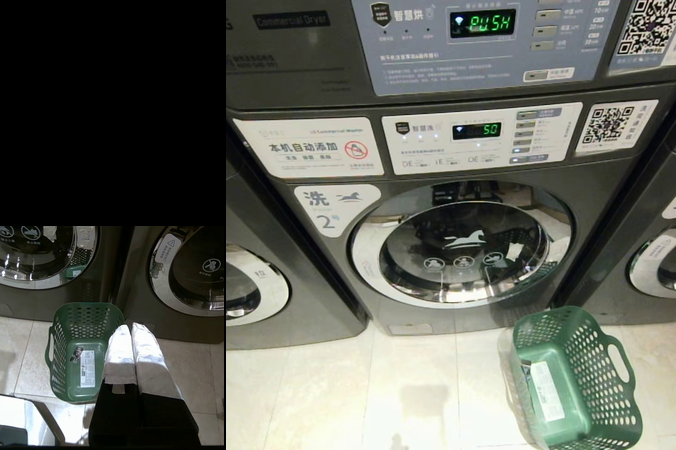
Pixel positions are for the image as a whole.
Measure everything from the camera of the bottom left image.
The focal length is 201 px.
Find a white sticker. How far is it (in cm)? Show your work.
Pixel: (87, 368)
Endpoints: (87, 350), (87, 387)
Apparent span = 387 - 350 = 37 px
Actual span ≈ 19.1 cm
Depth = focal length × actual span / apparent span = 201 × 19.1 / 37 = 103.8 cm
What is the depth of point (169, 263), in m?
0.618
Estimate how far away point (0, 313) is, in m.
1.028
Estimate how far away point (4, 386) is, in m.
0.936
